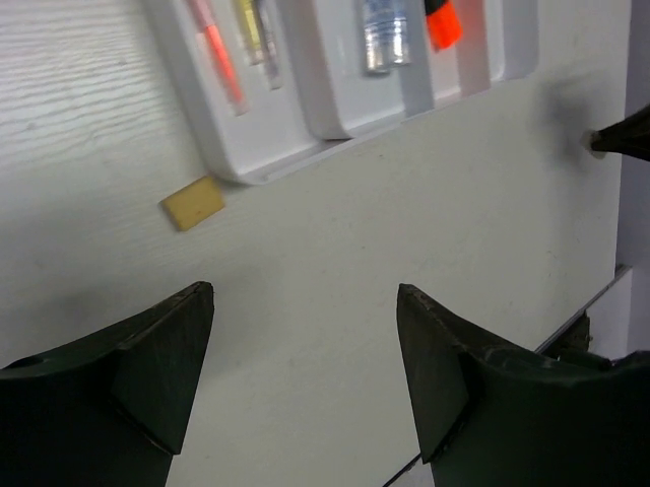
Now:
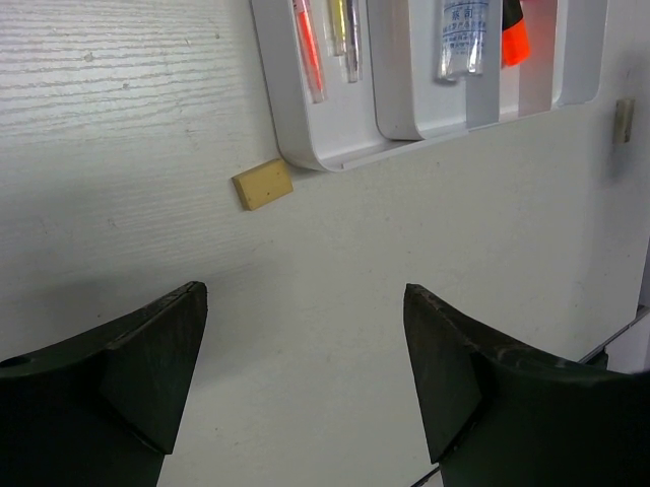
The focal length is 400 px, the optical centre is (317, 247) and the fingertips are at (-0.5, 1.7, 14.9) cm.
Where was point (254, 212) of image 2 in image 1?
[188, 232]
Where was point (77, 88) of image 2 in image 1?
out of view
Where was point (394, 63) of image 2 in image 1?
[312, 65]
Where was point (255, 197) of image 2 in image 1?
[186, 217]
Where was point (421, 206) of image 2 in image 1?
[369, 201]
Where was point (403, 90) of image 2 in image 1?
[324, 92]
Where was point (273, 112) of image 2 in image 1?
[194, 130]
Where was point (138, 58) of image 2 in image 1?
[39, 96]
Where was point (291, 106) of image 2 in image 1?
[205, 124]
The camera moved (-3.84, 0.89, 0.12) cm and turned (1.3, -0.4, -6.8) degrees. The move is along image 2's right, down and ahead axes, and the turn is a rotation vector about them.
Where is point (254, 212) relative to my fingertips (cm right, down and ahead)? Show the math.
Same point in image 1: (188, 232)
Lens distortion: small
Corrected for the turn = (188, 232) rotated by (-1.3, 0.4, 6.8) degrees = (193, 226)
Disparity in x = 193 - 254 = -61 px
Pixels from centre = 193 - 317 = -124 px
Depth = (focal length · move right - pixels from centre · move ahead) / disparity = (400 · (-3.84) - (-124) · 0.12) / (-61) = (-1536 - (-14.88)) / (-61) = -1521.12 / (-61) = 24.9 cm
Right of the camera = (x - centre x) · depth / focal length = (254 - 317) · 24.9 / 400 = -3.9 cm
Down from the camera = (y - centre y) · depth / focal length = (212 - 247) · 24.9 / 400 = -2.2 cm
From the fingertips = (right, down, depth) - fingertips = (-3.9, -2.2, 24.9) - (-0.5, 1.7, 14.9) = (-3.4, -3.9, 10.0) cm
Between the fingers? no
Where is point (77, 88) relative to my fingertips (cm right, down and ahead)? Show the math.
Same point in image 1: out of view, so can't triangulate
Estimated depth ≈ 19.1 cm
Right of the camera ≈ -11.6 cm
Down from the camera ≈ -7.7 cm
From the fingertips = (right, down, depth) - fingertips = (-11.6, -7.7, 19.1) - (-0.5, 1.7, 14.9) = (-11.1, -9.4, 4.2) cm
Between the fingers? no
